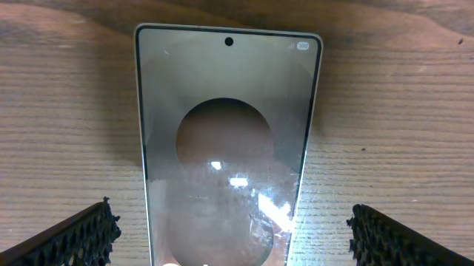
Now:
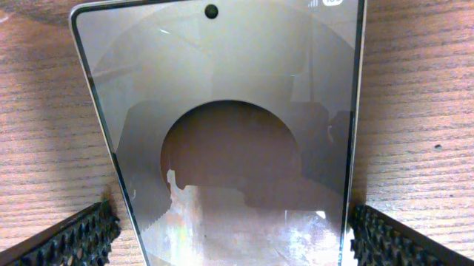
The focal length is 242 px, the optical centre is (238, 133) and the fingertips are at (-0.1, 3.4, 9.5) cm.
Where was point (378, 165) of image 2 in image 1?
[324, 158]
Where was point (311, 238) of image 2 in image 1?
[274, 204]
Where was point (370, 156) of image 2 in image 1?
[319, 151]
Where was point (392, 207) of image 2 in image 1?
[332, 191]
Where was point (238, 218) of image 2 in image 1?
[224, 185]
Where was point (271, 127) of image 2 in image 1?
[255, 120]
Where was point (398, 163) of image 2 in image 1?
[337, 158]
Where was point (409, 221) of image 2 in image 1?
[343, 202]
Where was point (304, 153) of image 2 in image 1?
[275, 141]
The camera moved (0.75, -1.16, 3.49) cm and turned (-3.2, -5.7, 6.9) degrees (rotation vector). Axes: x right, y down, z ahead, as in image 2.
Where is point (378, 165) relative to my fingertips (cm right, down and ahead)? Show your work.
Match in image 1: (324, 158)
Lens distortion: small
Without the rotation = (324, 158) rotated by (3.2, 5.7, -6.9) degrees = (354, 133)
Shift in y = 133 − 165 = -32 px
Pixels from centre = 133 − 133 = 0 px
Depth = (focal length × move down − pixels from centre × move ahead) ÷ shift = (242 × (-1.16) − 0 × 3.49) ÷ (-32) = (-280.72 − 0) ÷ (-32) = -280.72 ÷ (-32) = 8.8 cm
Right of the camera = (x − centre x) × depth ÷ focal length = (378 − 238) × 8.8 ÷ 242 = 5.1 cm
Down from the camera = (y − centre y) × depth ÷ focal length = (165 − 133) × 8.8 ÷ 242 = 1.2 cm
From the fingertips = (right, down, depth) − fingertips = (5.1, 1.2, 8.8) − (-0.1, 3.4, 9.5) = (5.2, -2.2, -0.7) cm
Between the fingers? no
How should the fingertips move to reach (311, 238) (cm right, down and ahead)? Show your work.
Match in image 1: (274, 204)
Lens distortion: small
Without the rotation = (274, 204) rotated by (3.2, 5.7, -6.9) degrees = (306, 185)
Shift in y = 185 − 238 = -53 px
Pixels from centre = 185 − 133 = 52 px
Depth = (focal length × move down − pixels from centre × move ahead) ÷ shift = (242 × (-1.16) − 52 × 3.49) ÷ (-53) = (-280.72 − 181.48) ÷ (-53) = -462.2 ÷ (-53) = 8.7 cm
Right of the camera = (x − centre x) × depth ÷ focal length = (311 − 238) × 8.7 ÷ 242 = 2.6 cm
Down from the camera = (y − centre y) × depth ÷ focal length = (238 − 133) × 8.7 ÷ 242 = 3.8 cm
From the fingertips = (right, down, depth) − fingertips = (2.6, 3.8, 8.7) − (-0.1, 3.4, 9.5) = (2.7, 0.4, -0.8) cm
Between the fingers? maybe
